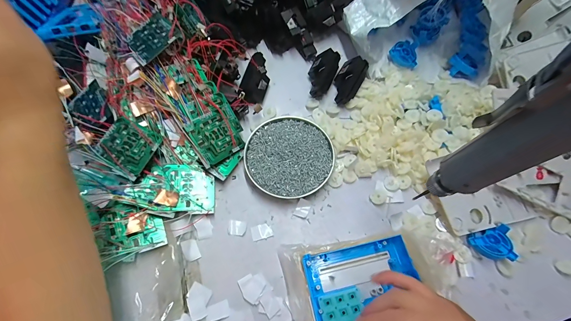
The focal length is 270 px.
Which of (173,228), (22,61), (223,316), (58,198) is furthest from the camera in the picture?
(173,228)

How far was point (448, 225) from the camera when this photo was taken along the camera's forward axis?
37.5 centimetres

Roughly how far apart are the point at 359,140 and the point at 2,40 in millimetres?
394

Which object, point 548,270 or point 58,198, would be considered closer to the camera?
point 58,198

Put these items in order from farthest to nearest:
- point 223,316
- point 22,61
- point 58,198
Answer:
point 223,316
point 58,198
point 22,61

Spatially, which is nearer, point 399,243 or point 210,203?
point 399,243

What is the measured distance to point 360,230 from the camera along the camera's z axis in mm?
392

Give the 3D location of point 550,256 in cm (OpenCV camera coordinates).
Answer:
(36.9, 13.4, 37.4)

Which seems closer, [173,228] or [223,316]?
[223,316]

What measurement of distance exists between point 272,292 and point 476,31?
55.3 cm

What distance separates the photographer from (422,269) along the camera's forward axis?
0.346 meters

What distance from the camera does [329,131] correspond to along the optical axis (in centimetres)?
44.3

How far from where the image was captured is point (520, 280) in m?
0.361

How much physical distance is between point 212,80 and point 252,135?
4.38 inches

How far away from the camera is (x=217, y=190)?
41.2cm

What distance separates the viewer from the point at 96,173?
360 mm

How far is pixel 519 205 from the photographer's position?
15.46 inches

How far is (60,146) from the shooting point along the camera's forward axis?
0.197m

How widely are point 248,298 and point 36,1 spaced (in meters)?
0.633

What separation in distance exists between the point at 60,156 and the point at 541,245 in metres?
0.575

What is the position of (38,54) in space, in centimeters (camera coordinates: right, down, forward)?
(-17.2, -7.4, 18.7)

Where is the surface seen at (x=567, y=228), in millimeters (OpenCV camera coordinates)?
(408, 99, 389)

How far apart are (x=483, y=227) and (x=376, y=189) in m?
0.154
